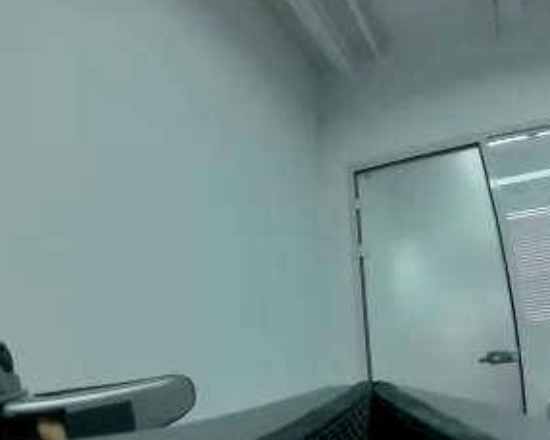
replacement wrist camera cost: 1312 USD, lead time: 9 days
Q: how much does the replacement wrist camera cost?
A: The replacement wrist camera costs 1312 USD.
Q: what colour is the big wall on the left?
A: The wall is a pale grey-green, probably white under this tint.
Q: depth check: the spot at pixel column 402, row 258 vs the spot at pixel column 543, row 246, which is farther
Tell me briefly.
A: It would be the spot at pixel column 402, row 258.
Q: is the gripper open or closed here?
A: Can't tell from this photo, since a pair of gripper jaws isn't clearly visible.
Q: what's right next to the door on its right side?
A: A glass panel with blinds visible through it is to the right of the door.
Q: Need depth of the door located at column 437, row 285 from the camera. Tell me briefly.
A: About 1.47 m from the camera.
